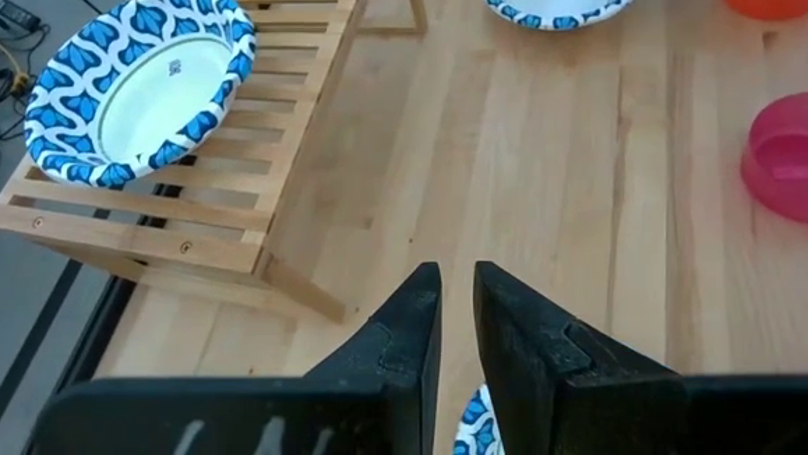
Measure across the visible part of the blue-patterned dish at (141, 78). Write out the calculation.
Physical size ~ 18.1 cm
Edge pixels: (35, 160), (244, 13)
Size in the image = sqrt((244 - 35)**2 + (160 - 13)**2) = 256 px
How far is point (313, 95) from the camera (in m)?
0.346
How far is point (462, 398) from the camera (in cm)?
38.8
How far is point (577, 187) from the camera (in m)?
0.446
